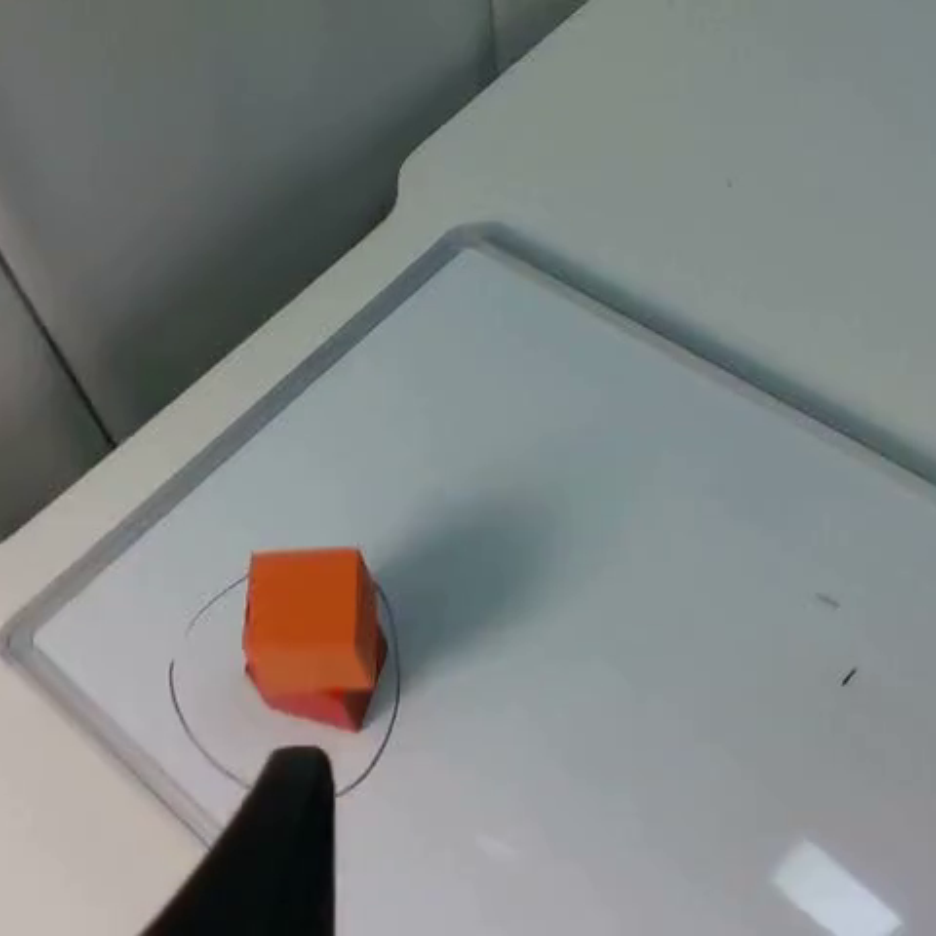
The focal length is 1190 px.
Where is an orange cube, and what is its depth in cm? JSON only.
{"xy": [311, 619], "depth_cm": 51.2}
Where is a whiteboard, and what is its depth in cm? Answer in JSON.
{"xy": [691, 697], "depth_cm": 57.1}
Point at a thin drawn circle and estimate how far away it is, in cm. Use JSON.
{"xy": [392, 632], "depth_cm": 61.5}
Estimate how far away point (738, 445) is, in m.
0.648
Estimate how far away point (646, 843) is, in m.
0.536
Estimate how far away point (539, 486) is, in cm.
65.2
